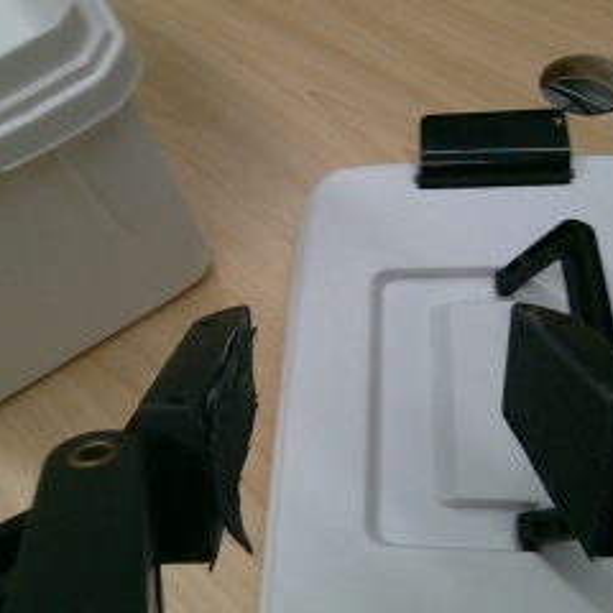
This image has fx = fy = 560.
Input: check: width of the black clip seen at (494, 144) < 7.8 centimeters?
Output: yes
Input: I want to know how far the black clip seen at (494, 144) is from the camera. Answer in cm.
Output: 24.5 centimeters
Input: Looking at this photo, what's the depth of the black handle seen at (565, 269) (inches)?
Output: 7.5 inches
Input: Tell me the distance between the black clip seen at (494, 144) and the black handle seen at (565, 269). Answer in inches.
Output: 3.2 inches
